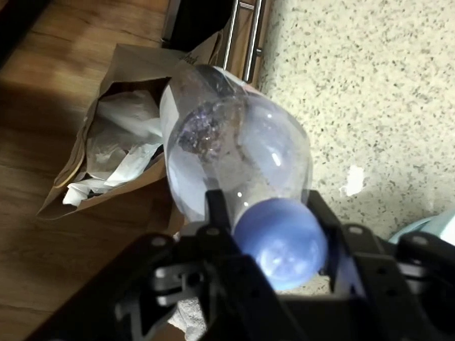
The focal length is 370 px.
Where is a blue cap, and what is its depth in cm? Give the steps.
Location: (279, 235)
Endpoints: (254, 205), (313, 275)
Apparent span = √((313 − 254)² + (275 − 205)²) = 92 px
Physical span ≈ 3.4 cm
Distance from the camera = focal length × physical span / apparent span = 370 × 3.4 / 92 = 13.7 cm
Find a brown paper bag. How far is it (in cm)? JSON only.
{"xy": [143, 67], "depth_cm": 66.2}
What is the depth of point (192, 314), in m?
0.363
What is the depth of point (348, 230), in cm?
12.9
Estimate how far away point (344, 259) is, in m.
0.116
